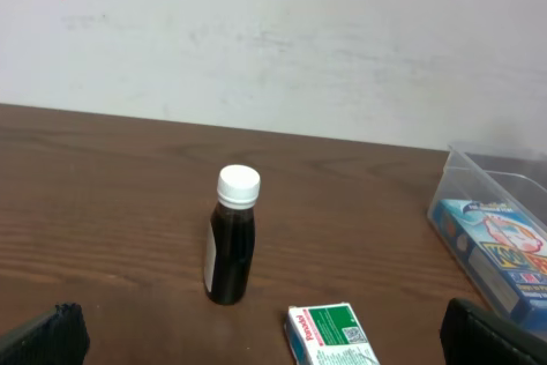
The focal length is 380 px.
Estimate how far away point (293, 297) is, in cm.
32.8
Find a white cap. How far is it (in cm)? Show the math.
Position in the image: (238, 185)
Edge pixels: (238, 165), (238, 208)
Apparent size = 208 - 165 = 43 px
True size ≈ 3.1 cm
Depth = focal length · true size / apparent size = 380 · 3.1 / 43 = 27.4 cm
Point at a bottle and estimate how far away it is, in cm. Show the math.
Position in the image: (231, 237)
Edge pixels: (208, 232), (254, 237)
Apparent size = √((254 - 208)² + (237 - 232)²) = 46 px
True size ≈ 3.5 cm
Depth = focal length · true size / apparent size = 380 · 3.5 / 46 = 28.9 cm
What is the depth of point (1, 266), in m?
0.311
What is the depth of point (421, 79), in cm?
59.5
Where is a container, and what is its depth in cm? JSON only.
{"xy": [512, 178], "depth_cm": 44.1}
